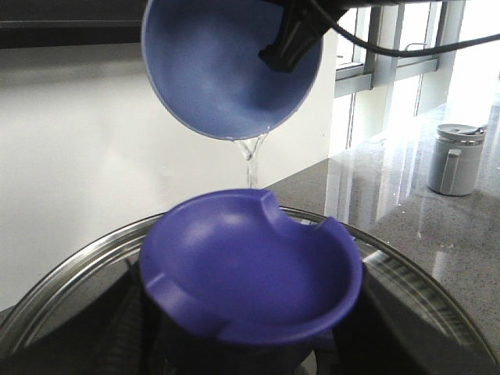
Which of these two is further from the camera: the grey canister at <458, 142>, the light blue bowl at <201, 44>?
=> grey canister
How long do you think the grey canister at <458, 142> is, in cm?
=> 13.8
